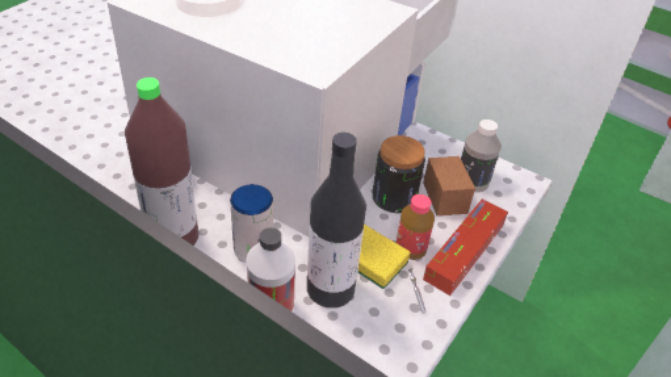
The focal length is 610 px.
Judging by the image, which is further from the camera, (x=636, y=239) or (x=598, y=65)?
(x=636, y=239)

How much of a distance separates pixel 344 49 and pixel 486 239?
38.6cm

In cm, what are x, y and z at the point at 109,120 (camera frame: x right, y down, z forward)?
(-47.3, -14.2, 122.6)

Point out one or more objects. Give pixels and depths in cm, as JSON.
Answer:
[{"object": "jar", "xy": [398, 172], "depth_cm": 101.8}, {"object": "bottle", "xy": [416, 226], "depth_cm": 96.5}]

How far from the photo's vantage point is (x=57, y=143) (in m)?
1.163

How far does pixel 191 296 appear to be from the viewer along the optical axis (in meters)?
0.719

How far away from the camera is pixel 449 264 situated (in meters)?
0.970

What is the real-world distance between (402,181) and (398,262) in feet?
0.452

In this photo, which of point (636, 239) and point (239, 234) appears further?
point (636, 239)

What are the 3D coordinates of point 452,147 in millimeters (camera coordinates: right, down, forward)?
(230, -82, 1232)

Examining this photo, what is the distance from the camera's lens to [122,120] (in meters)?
1.229

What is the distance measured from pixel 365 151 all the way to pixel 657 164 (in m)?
1.569

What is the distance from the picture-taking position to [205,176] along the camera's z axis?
1.107 meters

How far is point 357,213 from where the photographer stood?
2.673 feet

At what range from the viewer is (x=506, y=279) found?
1.907m

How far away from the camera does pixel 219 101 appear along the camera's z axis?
3.135ft

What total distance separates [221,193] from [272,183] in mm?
139

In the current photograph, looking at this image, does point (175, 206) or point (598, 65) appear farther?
point (598, 65)
